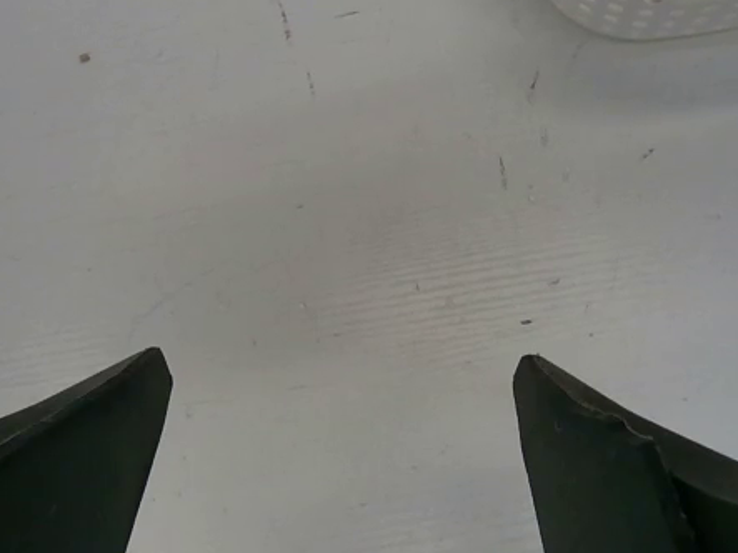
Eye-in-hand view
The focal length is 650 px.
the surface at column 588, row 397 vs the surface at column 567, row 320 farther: surface at column 567, row 320
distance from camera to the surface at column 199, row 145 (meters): 0.33
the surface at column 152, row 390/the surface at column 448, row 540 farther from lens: surface at column 448, row 540
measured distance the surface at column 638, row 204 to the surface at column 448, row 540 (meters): 0.17
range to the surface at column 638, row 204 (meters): 0.29
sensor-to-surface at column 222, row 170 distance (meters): 0.33
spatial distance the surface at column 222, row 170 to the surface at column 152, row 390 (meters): 0.20
